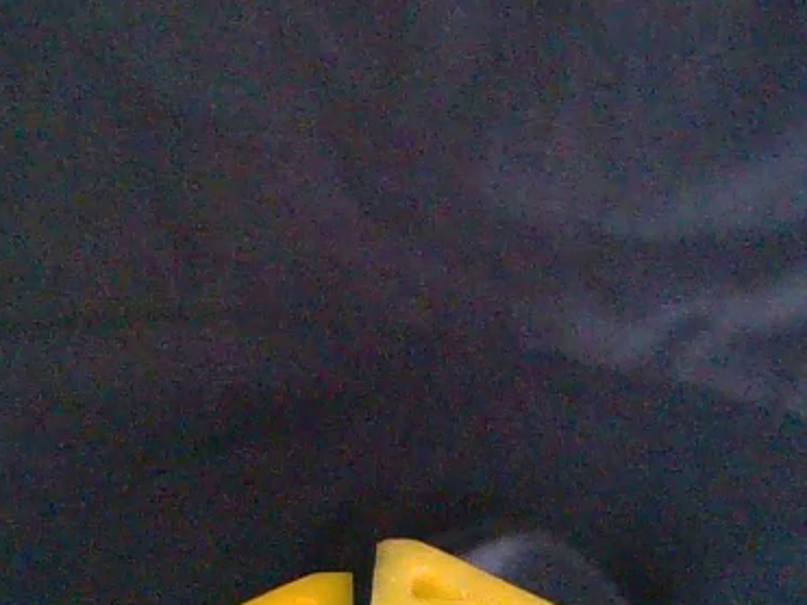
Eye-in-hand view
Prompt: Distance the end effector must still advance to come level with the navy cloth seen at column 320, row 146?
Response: 0.052 meters

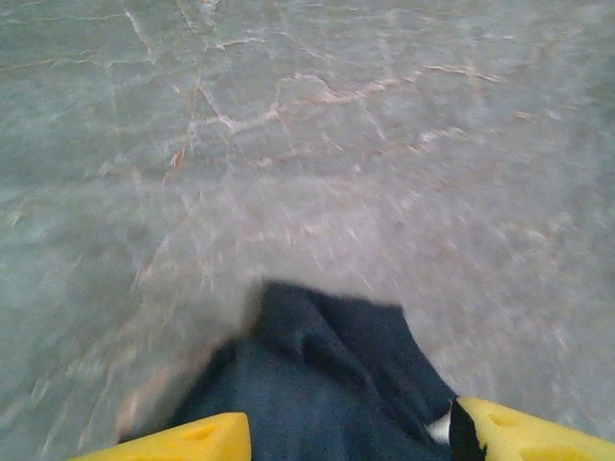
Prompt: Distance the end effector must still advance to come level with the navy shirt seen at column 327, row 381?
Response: 0.094 meters

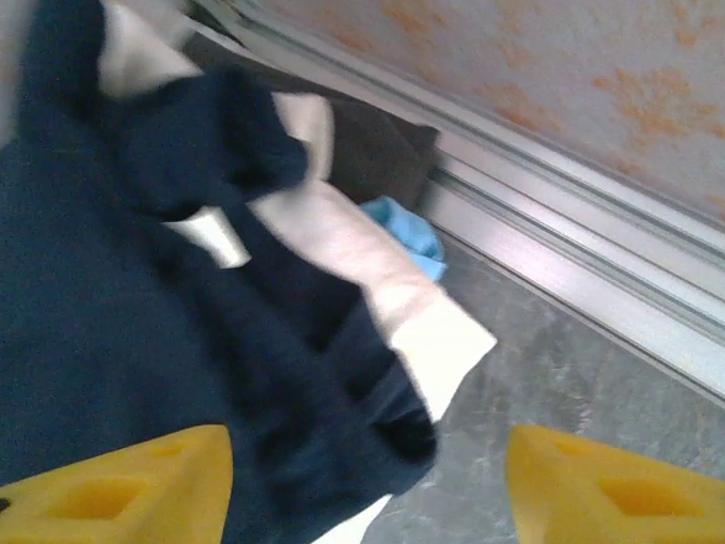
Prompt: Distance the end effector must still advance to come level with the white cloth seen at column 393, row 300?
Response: 0.092 meters

